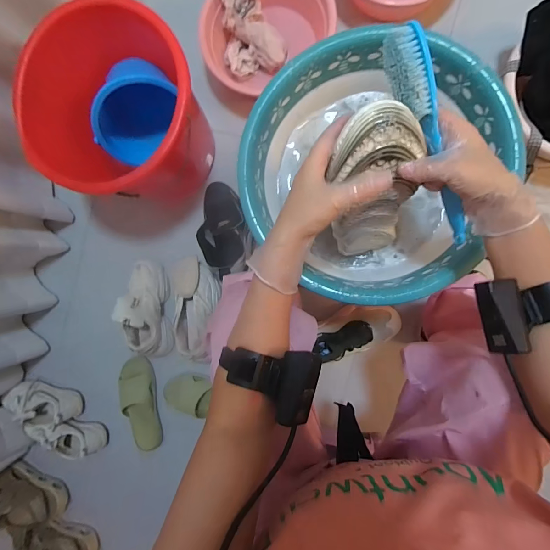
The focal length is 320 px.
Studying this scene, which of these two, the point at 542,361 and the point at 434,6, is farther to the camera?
the point at 434,6

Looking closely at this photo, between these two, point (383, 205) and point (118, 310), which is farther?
point (118, 310)

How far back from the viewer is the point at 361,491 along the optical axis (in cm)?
27.2

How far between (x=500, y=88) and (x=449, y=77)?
0.216ft

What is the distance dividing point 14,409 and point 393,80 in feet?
3.55

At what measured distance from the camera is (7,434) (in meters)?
0.83

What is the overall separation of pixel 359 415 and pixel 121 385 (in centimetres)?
62.1

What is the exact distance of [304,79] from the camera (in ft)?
1.53

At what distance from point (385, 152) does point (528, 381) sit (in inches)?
10.33

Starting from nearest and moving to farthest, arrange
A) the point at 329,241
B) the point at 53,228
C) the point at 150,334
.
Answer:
the point at 329,241
the point at 150,334
the point at 53,228

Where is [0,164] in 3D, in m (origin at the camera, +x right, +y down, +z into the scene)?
(-0.636, -0.256, 0.752)

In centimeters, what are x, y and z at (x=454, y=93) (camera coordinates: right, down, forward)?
(25.5, -25.8, 46.1)

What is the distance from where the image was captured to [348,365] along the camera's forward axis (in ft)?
2.72

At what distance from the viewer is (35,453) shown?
2.978 feet

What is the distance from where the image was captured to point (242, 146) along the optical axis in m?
0.46

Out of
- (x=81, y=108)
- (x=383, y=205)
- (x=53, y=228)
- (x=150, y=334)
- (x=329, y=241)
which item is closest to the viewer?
(x=383, y=205)

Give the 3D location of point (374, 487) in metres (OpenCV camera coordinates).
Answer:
(0.085, 0.181, 0.276)

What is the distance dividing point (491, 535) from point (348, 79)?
0.91 m

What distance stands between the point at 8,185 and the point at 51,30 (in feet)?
1.27

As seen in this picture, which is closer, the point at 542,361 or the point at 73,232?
the point at 542,361

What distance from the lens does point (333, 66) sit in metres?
0.47

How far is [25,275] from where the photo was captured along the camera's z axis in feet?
2.77

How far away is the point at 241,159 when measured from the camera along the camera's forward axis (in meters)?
0.46
